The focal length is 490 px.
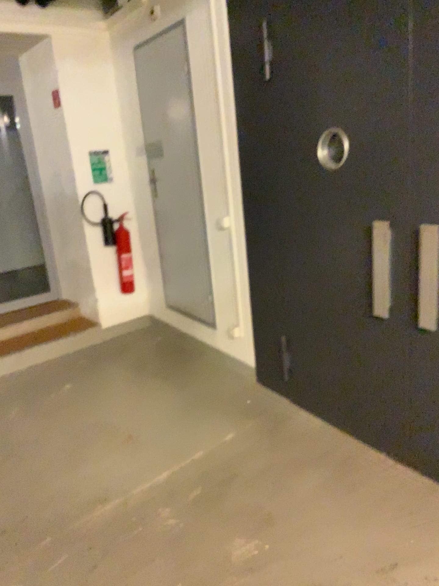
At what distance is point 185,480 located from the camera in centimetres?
251

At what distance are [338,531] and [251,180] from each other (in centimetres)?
194

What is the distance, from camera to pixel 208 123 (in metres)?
3.26

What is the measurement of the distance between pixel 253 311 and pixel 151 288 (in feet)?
4.80

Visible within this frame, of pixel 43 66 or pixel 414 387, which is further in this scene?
pixel 43 66

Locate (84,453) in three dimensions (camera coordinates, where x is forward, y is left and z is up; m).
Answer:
(2.83, 0.77, -0.95)

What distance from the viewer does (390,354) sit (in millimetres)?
2377

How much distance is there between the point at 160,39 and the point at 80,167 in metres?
1.31

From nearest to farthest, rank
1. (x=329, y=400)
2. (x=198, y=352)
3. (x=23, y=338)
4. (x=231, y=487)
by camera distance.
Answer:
(x=231, y=487)
(x=329, y=400)
(x=198, y=352)
(x=23, y=338)

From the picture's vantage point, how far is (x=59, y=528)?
2246mm

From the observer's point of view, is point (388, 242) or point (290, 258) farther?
point (290, 258)

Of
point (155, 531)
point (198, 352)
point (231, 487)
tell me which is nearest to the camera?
point (155, 531)

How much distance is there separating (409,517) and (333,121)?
182 centimetres

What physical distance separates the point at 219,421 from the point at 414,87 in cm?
210

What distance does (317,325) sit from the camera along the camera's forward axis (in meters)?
2.78

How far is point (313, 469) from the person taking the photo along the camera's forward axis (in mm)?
2498

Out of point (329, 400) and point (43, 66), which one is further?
point (43, 66)

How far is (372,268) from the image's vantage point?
232 cm

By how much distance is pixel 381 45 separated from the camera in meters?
2.05

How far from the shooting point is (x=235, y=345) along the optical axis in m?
3.66

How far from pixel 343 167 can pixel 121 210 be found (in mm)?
2673

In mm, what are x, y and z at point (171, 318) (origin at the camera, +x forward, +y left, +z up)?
(4359, 415, -279)

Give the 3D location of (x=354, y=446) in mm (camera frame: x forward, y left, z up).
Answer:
(2650, -731, -858)
